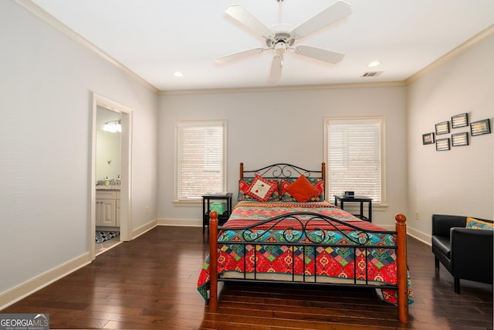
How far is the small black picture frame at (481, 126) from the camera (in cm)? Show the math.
Opposite edges: (470, 128), (490, 125)
True size ~ 25.8 cm
Size in pixels = sqrt((490 - 470)**2 + (128 - 125)**2) = 20 px
Focal length ~ 220 px
Depth = focal length * true size / size in pixels = 220 * 25.8 / 20 = 283.8 cm
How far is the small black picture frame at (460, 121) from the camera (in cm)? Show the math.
Opposite edges: (450, 120), (468, 120)
True size ~ 24.5 cm
Size in pixels = 468 - 450 = 18 px
Depth = focal length * true size / size in pixels = 220 * 24.5 / 18 = 299.4 cm
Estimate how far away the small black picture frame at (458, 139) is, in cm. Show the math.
Opposite edges: (451, 139), (468, 139)
True size ~ 24.4 cm
Size in pixels = 468 - 451 = 17 px
Depth = focal length * true size / size in pixels = 220 * 24.4 / 17 = 315.8 cm
